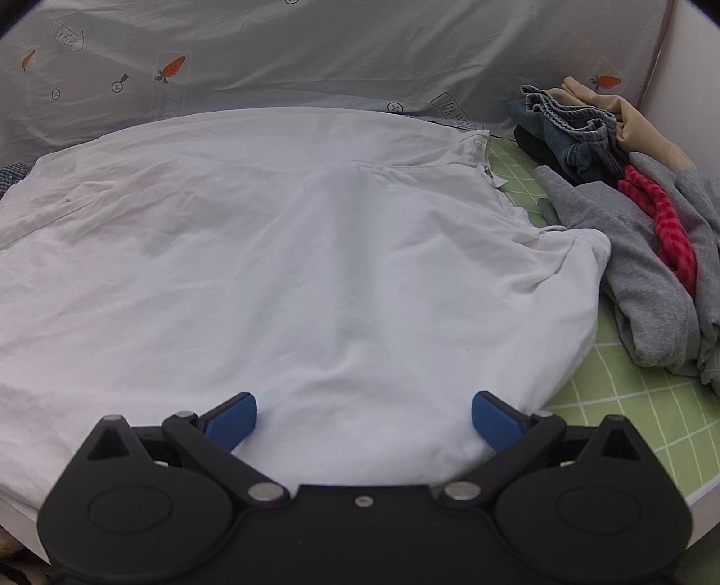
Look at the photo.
Distance between the carrot-print sheet at (270, 59) and the mat at (630, 405) please
I need it in inches. Just the number. 27.8
Measured from the camera, is the carrot-print sheet at (270, 59) farther than the mat at (630, 405)? yes
Tell me how far into the scene the surface at (95, 391) sits, measured from the camera. I need it in inches. Just the number. 5.8
What depth does the camera see the surface at (590, 422) at? I need it in inches. Just the number. 6.7
I want to know how far the surface at (358, 313) is from the camera. I need it in inches. Just the number. 7.9
Need depth of the surface at (334, 45) from the camera. I need it in inches. Just the number. 18.2
between the surface at (254, 324) and the surface at (415, 137) which is further from camera surface at (415, 137)
What distance is the surface at (105, 349) from the camera at? I need it in inches. Just the number. 6.6
